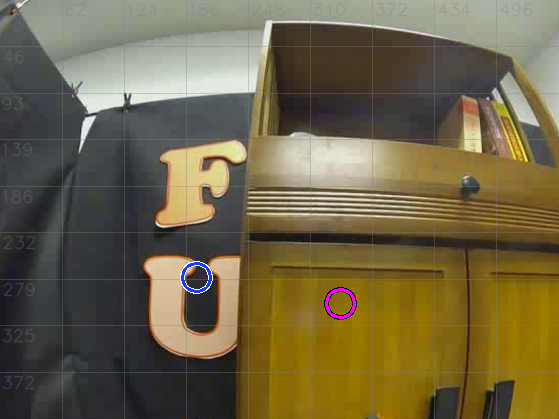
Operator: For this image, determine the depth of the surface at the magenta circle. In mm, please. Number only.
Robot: 357
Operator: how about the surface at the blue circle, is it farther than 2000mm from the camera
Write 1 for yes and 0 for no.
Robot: 0
